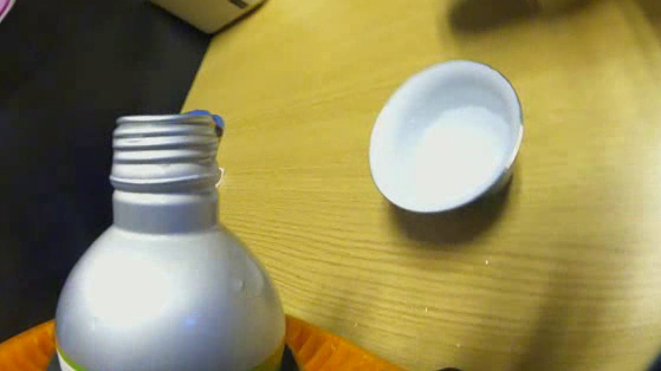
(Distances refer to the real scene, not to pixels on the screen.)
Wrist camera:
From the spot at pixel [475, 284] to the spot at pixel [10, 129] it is 474 mm.
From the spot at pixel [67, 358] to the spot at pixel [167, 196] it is 56 mm.
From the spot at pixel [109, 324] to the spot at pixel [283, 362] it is 58 mm.
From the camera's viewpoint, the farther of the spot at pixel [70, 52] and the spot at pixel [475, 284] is the spot at pixel [70, 52].
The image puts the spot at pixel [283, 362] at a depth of 108 mm.
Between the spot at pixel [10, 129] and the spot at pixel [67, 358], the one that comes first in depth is the spot at pixel [67, 358].
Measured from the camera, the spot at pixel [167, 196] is 81 mm away.
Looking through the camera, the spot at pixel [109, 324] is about 70 mm away.
